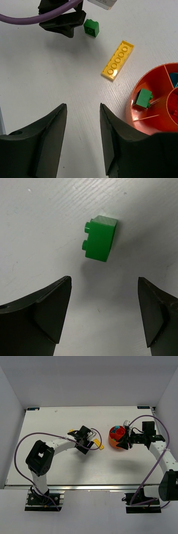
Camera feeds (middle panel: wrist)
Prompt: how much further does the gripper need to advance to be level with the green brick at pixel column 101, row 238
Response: The green brick at pixel column 101, row 238: 0.5 inches.

